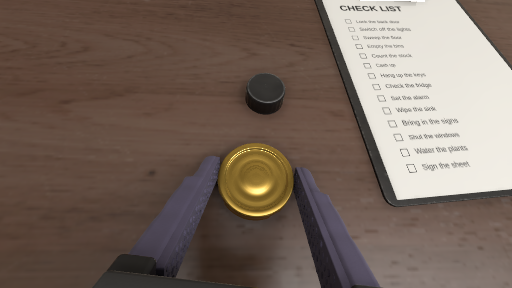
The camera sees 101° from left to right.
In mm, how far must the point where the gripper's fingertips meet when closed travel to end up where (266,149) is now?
19

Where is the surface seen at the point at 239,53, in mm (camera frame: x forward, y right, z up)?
(241, -19, 104)

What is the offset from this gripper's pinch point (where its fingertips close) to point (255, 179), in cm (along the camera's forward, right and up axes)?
(-1.0, -0.1, -0.5)

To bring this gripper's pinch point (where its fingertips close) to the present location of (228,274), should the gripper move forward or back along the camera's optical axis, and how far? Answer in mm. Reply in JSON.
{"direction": "back", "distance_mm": 19}

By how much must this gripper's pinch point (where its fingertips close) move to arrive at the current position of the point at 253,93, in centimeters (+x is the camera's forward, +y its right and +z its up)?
(2.9, -0.3, 6.9)

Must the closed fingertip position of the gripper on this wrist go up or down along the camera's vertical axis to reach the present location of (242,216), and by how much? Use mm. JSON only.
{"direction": "down", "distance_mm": 31}

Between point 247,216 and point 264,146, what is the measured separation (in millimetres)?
55

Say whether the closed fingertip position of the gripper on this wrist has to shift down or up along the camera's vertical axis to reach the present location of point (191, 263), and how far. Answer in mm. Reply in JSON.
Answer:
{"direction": "down", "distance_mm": 63}

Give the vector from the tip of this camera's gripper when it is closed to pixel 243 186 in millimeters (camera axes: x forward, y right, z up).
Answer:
(-12, -10, -9)

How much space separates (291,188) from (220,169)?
5.5 centimetres

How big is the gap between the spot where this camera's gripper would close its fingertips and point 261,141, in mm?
37

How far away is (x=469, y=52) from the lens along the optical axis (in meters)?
0.266

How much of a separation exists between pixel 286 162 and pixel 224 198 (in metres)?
0.054

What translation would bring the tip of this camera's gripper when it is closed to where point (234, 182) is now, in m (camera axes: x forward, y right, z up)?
(-0.012, -0.016, -0.007)

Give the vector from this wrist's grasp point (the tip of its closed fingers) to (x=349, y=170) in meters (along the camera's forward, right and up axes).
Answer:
(0.022, 0.084, -0.002)

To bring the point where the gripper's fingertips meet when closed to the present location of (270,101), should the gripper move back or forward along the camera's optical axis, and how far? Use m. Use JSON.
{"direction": "forward", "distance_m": 0.026}

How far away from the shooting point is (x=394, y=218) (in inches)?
6.84

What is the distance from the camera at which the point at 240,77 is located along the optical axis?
226 mm

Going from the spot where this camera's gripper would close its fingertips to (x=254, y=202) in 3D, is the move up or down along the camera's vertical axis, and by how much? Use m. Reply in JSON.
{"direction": "down", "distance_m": 0.020}

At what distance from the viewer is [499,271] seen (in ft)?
0.532
